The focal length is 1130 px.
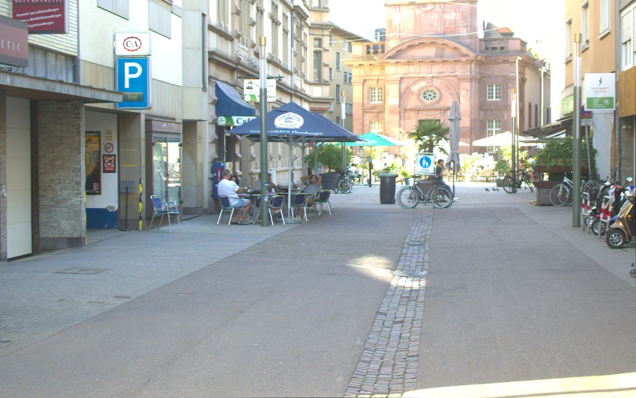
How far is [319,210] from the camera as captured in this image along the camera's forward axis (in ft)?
111

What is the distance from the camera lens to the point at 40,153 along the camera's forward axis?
1985cm

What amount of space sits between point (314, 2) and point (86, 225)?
36.1 m

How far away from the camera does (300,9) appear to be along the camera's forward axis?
50.2m

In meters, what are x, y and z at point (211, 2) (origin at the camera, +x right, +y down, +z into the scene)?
(-2.68, -4.91, 29.20)

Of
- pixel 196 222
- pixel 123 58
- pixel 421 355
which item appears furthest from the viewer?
pixel 196 222

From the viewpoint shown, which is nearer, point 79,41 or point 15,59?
point 15,59

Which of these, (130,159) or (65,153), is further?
(130,159)

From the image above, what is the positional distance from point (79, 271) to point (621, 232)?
984 centimetres

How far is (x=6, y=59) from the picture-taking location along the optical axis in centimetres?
1420

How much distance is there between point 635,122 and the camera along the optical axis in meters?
30.8

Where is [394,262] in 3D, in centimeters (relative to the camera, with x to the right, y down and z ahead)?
(128, 108, 1840)

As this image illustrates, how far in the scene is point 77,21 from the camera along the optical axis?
54.8 feet

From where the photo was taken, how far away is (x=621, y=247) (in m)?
20.1

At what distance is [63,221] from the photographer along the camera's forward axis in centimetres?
2004

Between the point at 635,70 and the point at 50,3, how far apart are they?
18.7 m

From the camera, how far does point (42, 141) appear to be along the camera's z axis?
19.8m

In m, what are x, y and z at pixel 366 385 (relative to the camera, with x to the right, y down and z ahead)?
(0.37, 1.38, 8.32)

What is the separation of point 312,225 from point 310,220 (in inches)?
49.9

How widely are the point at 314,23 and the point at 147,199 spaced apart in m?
30.6

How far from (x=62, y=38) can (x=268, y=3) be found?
23.3 meters

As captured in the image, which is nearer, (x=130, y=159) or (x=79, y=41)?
(x=79, y=41)

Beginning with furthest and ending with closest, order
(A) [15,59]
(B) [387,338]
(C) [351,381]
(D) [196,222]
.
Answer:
(D) [196,222]
(A) [15,59]
(B) [387,338]
(C) [351,381]
